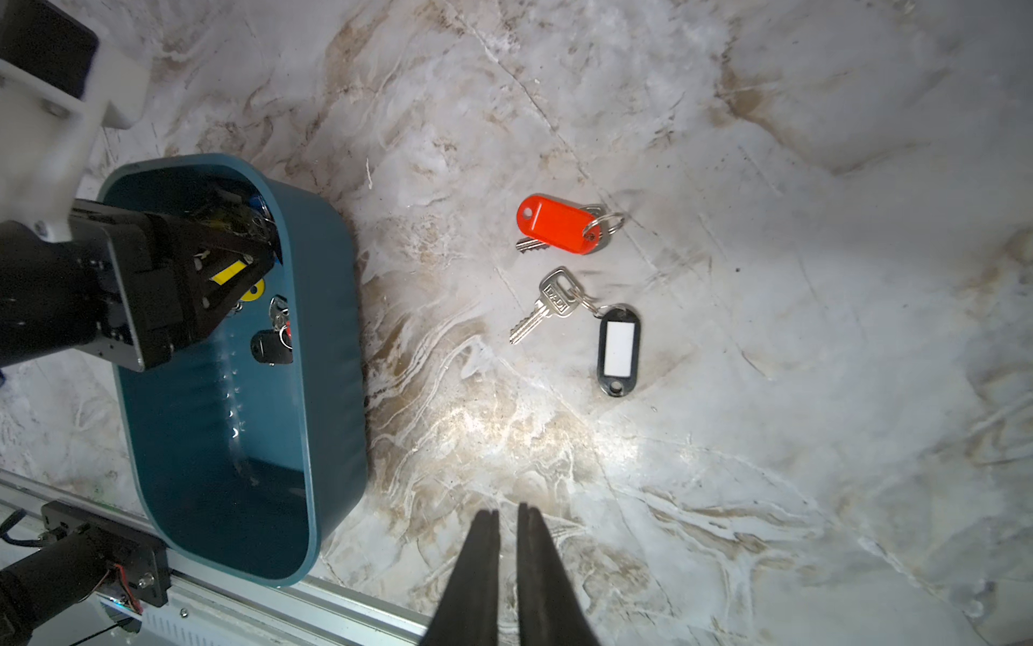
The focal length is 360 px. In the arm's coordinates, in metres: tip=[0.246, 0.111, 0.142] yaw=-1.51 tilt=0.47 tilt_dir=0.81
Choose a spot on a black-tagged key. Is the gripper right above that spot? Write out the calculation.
Black-tagged key: pixel (622, 326)
Going straight down, the gripper lands at: (581, 385)
Gap right in the image ≈ 0.022 m
Gap up in the image ≈ 0.035 m
Image right, in the arm's axes = (cos(yaw), sin(yaw)) = (cos(-1.51), sin(-1.51)) = (0.061, -0.998)
Image up, in the arm's axes = (-sin(yaw), cos(yaw)) = (0.998, 0.061)
Move = gap right × image right + gap up × image up = 0.022 × (0.061, -0.998) + 0.035 × (0.998, 0.061) = (0.036, -0.020) m
New position = tip + move = (0.246, 0.111) + (0.036, -0.020) = (0.282, 0.091) m
Distance to move = √(0.036² + (-0.020)²) = 0.041 m
Lined up (within 0.02 m)? 0.041 ≥ 0.02, so no
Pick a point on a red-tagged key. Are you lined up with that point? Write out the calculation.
Red-tagged key: pixel (550, 220)
Going straight down, the gripper lands at: (581, 385)
Gap right in the image ≈ -0.019 m
Gap up in the image ≈ 0.089 m
Image right, in the arm's axes = (cos(yaw), sin(yaw)) = (cos(-1.51), sin(-1.51)) = (0.061, -0.998)
Image up, in the arm's axes = (-sin(yaw), cos(yaw)) = (0.998, 0.061)
Move = gap right × image right + gap up × image up = -0.019 × (0.061, -0.998) + 0.089 × (0.998, 0.061) = (0.088, 0.024) m
New position = tip + move = (0.246, 0.111) + (0.088, 0.024) = (0.334, 0.135) m
Distance to move = √(0.088² + 0.024²) = 0.091 m
Lined up (within 0.02 m)? 0.091 ≥ 0.02, so no
